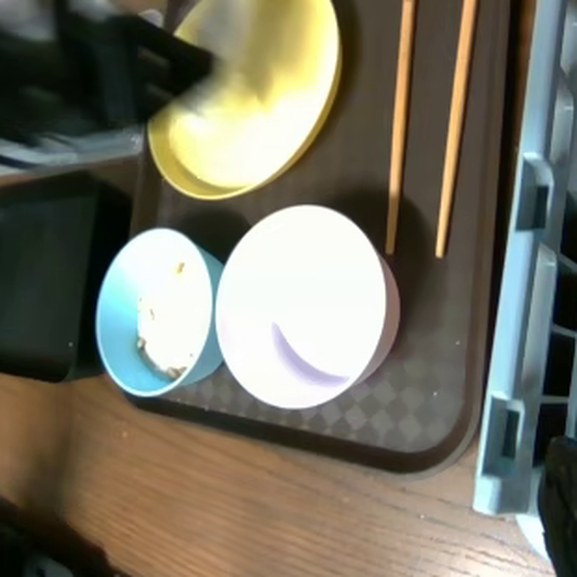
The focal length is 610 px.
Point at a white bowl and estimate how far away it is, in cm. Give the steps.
Location: (308, 304)
Endpoints: (223, 359), (378, 256)
Apparent size = √((378 - 223)² + (359 - 256)²) = 186 px
True size ≈ 11.7 cm
Distance = focal length × true size / apparent size = 610 × 11.7 / 186 = 38.4 cm
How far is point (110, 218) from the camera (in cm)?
51.9
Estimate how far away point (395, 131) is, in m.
0.380
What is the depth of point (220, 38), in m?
0.482
